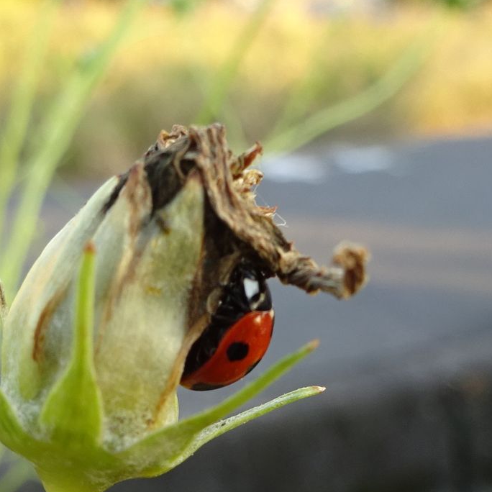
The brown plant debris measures 0.6cm across.
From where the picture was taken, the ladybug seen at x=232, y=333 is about 7.4cm away.
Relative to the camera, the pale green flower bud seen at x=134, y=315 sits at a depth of 6.8cm.
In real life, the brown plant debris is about 1.2cm long.
